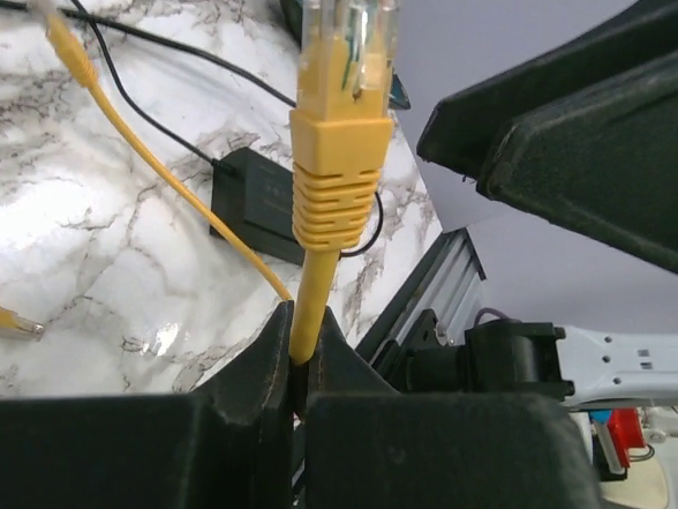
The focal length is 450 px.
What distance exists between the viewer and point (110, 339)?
0.238 meters

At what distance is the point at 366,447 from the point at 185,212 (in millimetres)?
288

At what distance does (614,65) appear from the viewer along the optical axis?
0.102 meters

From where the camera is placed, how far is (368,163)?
73 mm

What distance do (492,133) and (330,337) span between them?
0.198 feet

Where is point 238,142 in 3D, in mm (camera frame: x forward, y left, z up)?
(354, 79, 88)

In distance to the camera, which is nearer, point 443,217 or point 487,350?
point 487,350

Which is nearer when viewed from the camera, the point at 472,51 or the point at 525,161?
the point at 525,161

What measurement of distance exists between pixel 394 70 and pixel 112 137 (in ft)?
1.525

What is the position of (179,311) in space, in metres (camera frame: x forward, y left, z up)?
(0.277, 0.099, -0.035)

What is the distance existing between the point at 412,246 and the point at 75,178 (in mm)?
398

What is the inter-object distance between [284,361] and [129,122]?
0.797 feet

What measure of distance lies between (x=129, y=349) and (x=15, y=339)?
0.183 feet

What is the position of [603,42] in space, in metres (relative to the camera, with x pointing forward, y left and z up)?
(0.100, -0.058, 0.047)

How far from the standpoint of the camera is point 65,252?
0.754 ft

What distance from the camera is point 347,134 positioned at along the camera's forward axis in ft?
0.224

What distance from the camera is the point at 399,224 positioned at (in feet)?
1.802

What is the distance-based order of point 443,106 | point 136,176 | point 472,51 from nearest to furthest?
1. point 443,106
2. point 136,176
3. point 472,51

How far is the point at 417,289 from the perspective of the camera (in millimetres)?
549

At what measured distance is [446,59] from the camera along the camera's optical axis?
1.970 ft

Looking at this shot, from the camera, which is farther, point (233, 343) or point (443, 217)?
point (443, 217)

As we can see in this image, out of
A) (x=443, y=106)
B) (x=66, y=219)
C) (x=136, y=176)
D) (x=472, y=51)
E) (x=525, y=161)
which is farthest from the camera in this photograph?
(x=472, y=51)

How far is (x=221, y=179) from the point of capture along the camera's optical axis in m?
0.314
